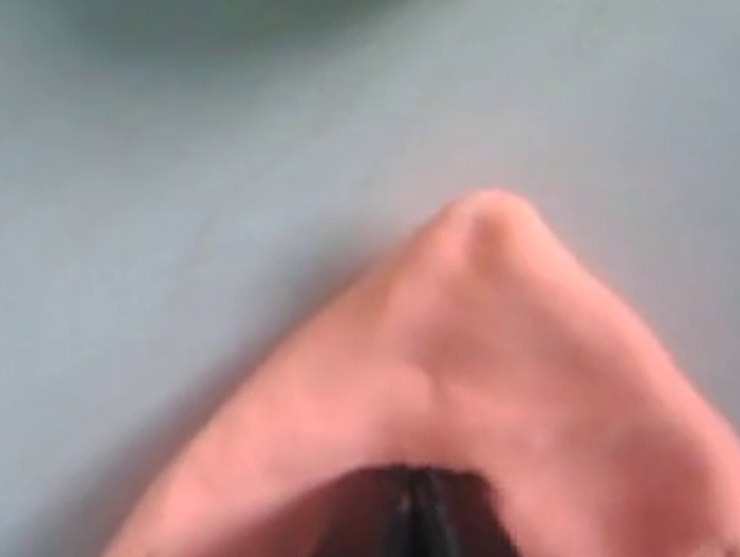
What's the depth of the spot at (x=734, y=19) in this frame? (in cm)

Around 10.1 cm

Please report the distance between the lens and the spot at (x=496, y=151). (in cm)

Around 10.4 cm

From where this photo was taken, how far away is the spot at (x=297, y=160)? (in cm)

Around 10.3 cm

